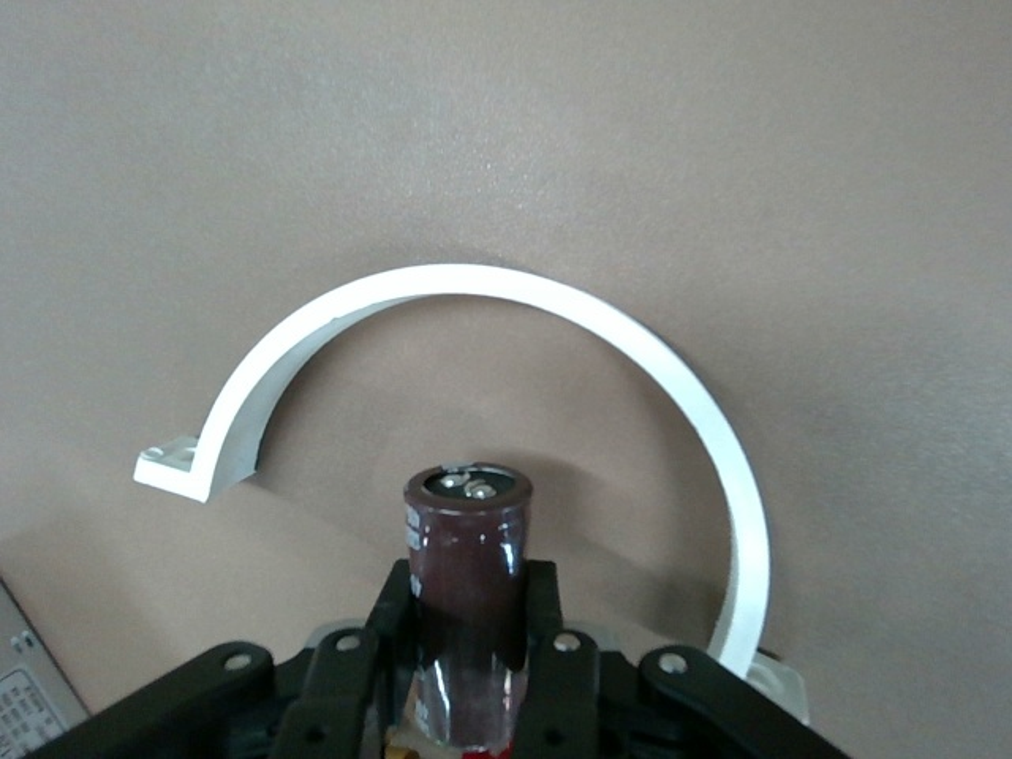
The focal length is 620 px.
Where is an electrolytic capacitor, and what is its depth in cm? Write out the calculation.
Position in the image: (468, 593)
Opposite edges: (417, 606), (520, 609)
Size in the image = √((520 - 417)² + (609 - 606)²) = 103 px
Actual size ≈ 2.3 cm
Depth = focal length × actual size / size in the image = 620 × 2.3 / 103 = 13.8 cm
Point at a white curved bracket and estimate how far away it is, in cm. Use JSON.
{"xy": [475, 280], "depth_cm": 15.3}
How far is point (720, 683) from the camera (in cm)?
10.4
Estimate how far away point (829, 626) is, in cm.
17.2
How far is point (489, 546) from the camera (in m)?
0.133
